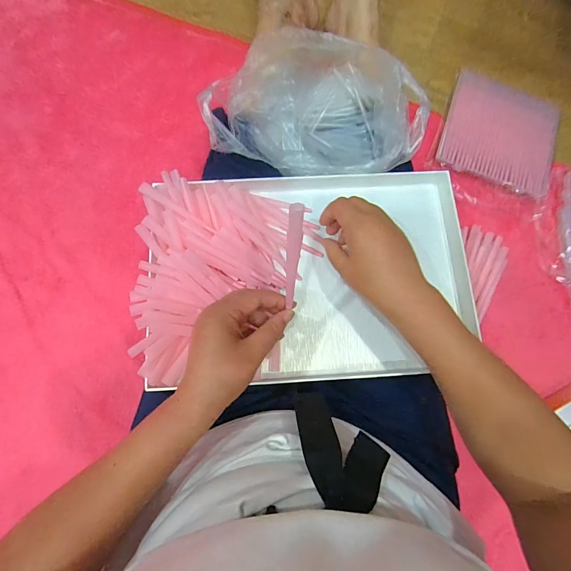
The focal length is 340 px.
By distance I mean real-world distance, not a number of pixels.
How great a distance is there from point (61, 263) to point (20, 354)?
15.5 cm

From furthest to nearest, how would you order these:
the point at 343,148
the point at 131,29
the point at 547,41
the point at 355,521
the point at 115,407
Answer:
the point at 547,41 > the point at 131,29 > the point at 115,407 > the point at 343,148 > the point at 355,521

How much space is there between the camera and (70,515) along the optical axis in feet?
0.82

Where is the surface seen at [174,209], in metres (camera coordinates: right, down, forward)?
(-0.132, -0.091, 0.405)

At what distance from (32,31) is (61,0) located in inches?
2.98

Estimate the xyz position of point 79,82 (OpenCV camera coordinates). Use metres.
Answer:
(-0.355, -0.351, 0.587)

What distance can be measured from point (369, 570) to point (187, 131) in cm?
62.8

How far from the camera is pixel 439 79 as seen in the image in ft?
2.11

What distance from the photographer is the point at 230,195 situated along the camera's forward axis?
0.41m

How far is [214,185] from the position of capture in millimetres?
410

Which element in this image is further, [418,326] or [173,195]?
[173,195]

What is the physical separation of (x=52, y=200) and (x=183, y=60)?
33.3 cm

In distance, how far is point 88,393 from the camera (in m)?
0.54

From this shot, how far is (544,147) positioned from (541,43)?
23.8cm

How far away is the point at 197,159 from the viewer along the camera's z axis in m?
0.59

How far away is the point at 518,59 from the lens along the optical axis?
667mm

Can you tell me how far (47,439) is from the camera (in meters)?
0.54

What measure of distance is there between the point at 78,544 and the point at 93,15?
2.541 feet

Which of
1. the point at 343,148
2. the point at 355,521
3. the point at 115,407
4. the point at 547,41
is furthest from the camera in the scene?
the point at 547,41

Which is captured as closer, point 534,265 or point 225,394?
point 225,394

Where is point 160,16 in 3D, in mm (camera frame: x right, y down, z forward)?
(-225, -486, 613)

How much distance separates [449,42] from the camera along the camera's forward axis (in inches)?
25.67

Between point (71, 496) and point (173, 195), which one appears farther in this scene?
point (173, 195)
